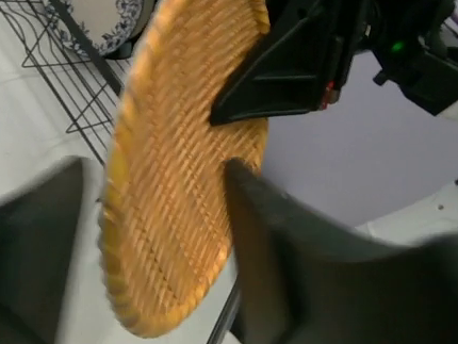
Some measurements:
[request] fingertips to the orange woven plate near column 165, row 239 under 2.5cm?
[reply] No
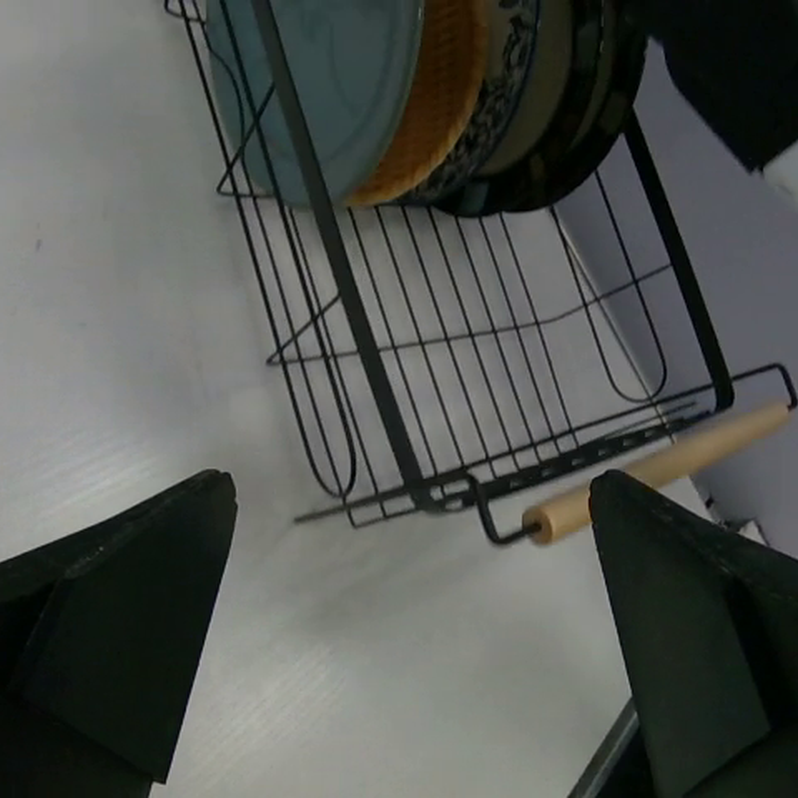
[request] fingertips to the rack near column 449, row 353 under 20cm?
[reply] No
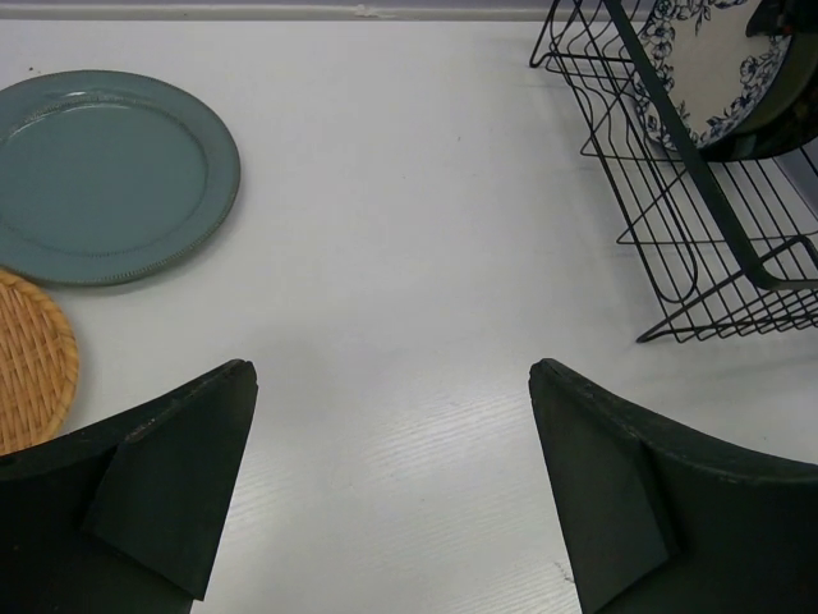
[request] fingertips to the orange woven plate near column 38, row 346 under 75cm?
[reply] Yes
